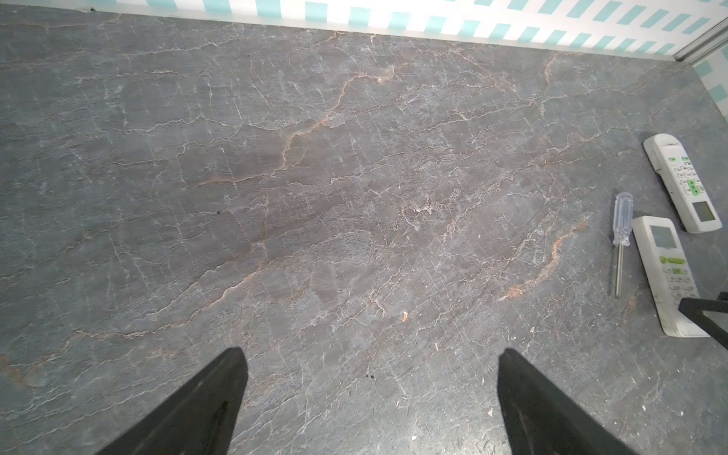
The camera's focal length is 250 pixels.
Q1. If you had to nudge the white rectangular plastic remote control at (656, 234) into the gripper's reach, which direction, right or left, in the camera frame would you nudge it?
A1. Left

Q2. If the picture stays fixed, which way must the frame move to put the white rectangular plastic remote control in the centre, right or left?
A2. Right

